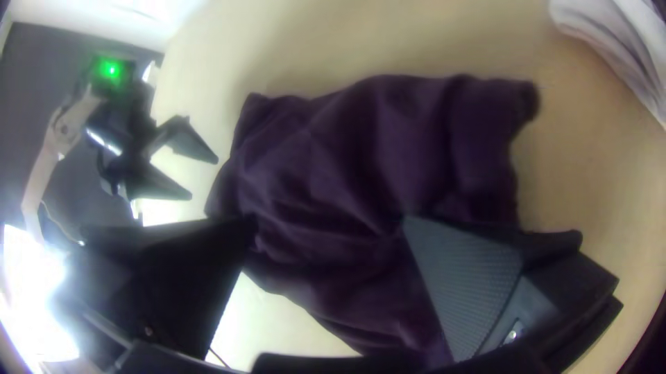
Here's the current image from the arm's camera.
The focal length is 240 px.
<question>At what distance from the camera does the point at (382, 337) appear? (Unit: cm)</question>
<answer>Roughly 14.3 cm.</answer>
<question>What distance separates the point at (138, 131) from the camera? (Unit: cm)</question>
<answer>I'd estimate 21.0 cm.</answer>
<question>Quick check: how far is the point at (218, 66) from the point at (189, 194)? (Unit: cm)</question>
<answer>Estimated: 23.2 cm.</answer>
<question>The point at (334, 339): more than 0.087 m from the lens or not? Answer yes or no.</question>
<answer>yes</answer>
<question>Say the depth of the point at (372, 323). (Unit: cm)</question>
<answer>It's 14.1 cm away.</answer>
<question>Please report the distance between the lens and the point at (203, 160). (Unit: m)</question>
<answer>About 0.278 m.</answer>
